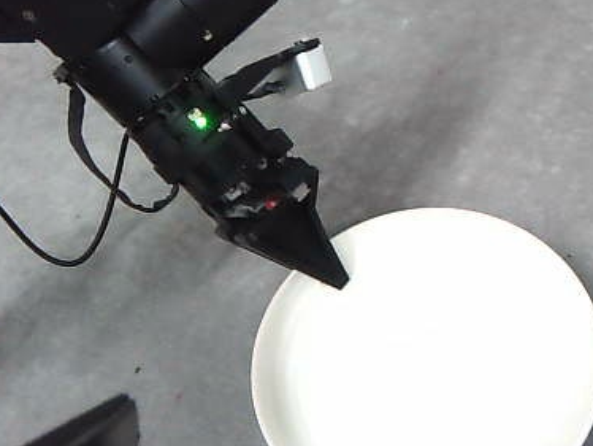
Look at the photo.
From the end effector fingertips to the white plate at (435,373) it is 321 millimeters.
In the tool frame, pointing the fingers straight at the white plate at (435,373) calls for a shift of 22 millimeters to the right and 161 millimeters down.
